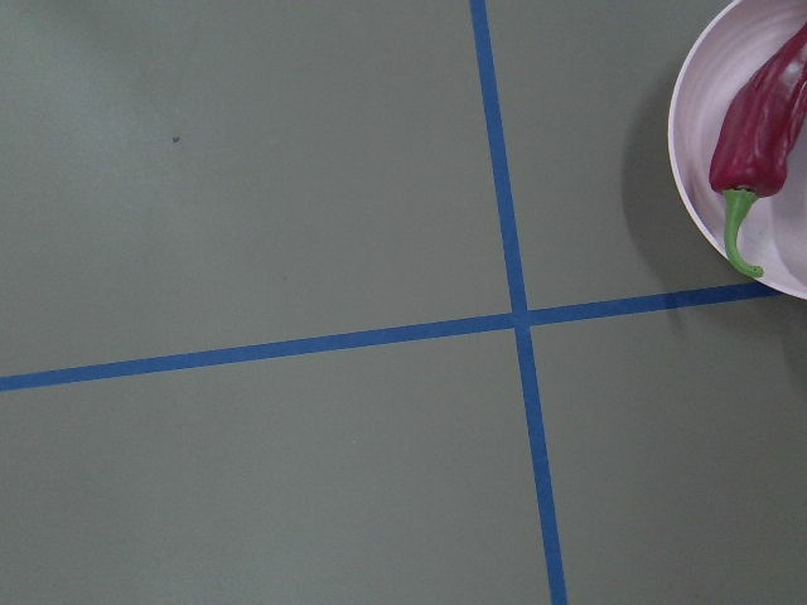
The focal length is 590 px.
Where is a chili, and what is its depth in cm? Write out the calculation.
Position in the image: (755, 119)
Endpoints: (727, 255), (783, 45)
Apparent size = √((783 − 727)² + (255 − 45)²) = 217 px
Real size ≈ 12.9 cm
Depth = focal length × real size / apparent size = 590 × 12.9 / 217 = 35.1 cm
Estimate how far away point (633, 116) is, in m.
0.375
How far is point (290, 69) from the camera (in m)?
0.401
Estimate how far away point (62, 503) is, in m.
0.412
